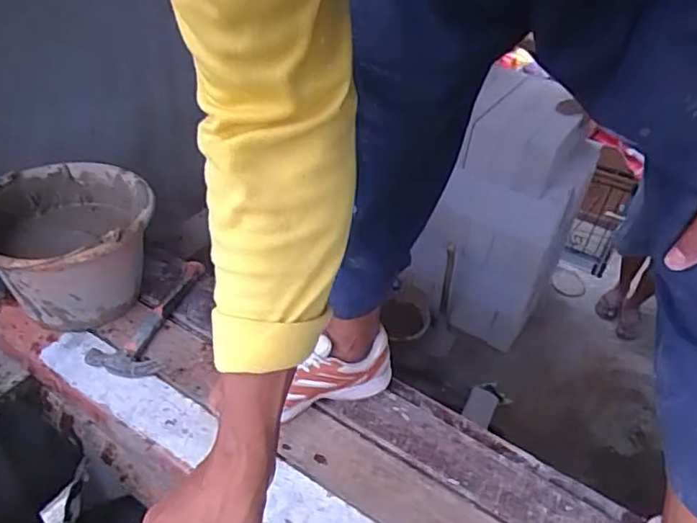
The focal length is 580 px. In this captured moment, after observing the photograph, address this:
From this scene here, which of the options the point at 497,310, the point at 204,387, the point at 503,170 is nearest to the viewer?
the point at 204,387

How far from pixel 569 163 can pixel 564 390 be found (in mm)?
882

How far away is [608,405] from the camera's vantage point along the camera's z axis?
2255mm

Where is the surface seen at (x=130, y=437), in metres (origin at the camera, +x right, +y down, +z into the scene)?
(-0.318, 0.257, 0.831)

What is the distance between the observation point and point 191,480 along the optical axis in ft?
1.32

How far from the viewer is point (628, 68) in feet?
1.49

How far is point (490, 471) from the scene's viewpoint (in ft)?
2.75

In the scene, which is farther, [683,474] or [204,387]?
[204,387]

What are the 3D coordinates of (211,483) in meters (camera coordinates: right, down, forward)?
(-0.093, 0.151, 0.388)

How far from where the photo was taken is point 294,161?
14.67 inches

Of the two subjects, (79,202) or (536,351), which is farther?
(536,351)

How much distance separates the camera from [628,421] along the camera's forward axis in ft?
7.41

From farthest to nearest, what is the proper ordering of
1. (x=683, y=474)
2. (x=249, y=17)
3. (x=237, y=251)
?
(x=683, y=474)
(x=237, y=251)
(x=249, y=17)

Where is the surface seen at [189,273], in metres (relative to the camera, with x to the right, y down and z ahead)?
(-0.299, 0.022, 1.075)

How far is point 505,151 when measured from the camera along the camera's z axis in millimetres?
2091

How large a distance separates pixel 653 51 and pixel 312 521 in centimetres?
64.6

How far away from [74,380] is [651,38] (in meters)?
0.86

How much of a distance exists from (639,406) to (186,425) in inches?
81.13

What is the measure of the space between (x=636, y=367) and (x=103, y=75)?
2275 millimetres

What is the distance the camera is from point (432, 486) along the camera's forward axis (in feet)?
2.65

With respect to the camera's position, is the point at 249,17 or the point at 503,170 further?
the point at 503,170

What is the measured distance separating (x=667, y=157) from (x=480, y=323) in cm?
206.0

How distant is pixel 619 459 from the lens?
6.970 feet
